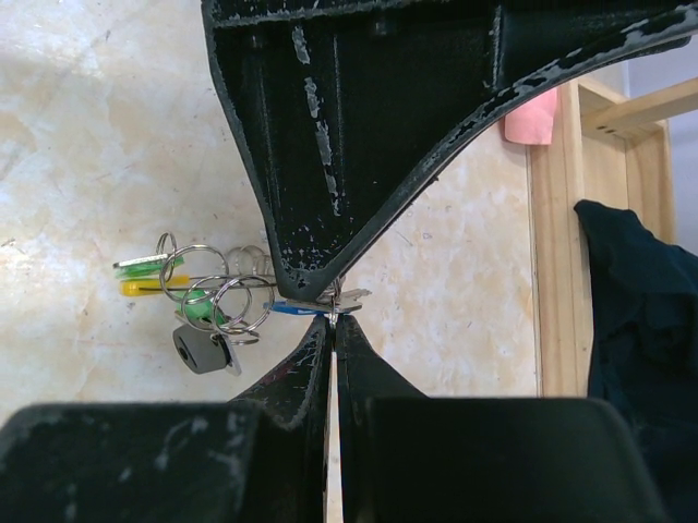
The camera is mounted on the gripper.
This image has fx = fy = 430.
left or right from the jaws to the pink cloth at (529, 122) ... right
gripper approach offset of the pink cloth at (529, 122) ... 285 mm
